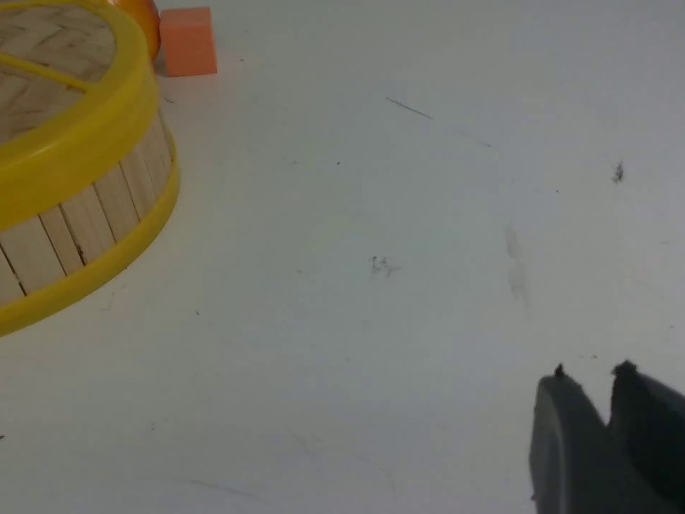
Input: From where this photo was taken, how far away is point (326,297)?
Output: approx. 0.308 m
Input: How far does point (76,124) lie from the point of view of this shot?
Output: approx. 0.275 m
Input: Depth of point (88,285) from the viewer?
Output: approx. 0.311 m
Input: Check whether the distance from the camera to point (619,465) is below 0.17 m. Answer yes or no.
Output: yes
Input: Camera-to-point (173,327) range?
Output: approx. 0.298 m
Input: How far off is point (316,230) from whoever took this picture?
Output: approx. 0.344 m
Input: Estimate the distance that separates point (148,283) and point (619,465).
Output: approx. 0.270 m
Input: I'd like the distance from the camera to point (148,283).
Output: approx. 0.319 m
